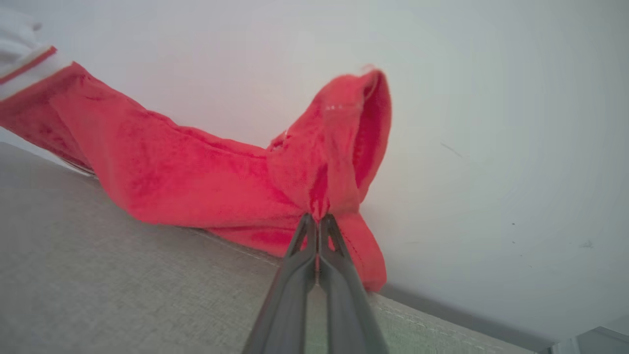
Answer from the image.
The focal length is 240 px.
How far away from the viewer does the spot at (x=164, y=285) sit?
16.4 cm
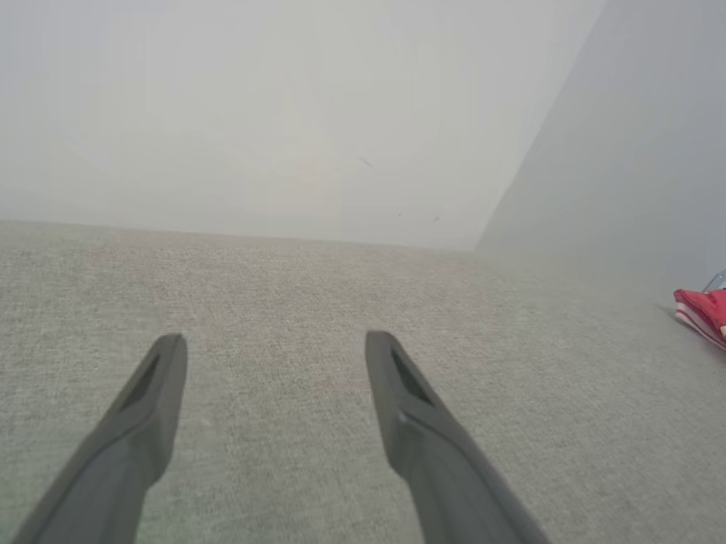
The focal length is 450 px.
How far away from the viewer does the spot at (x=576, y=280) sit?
37.7 cm
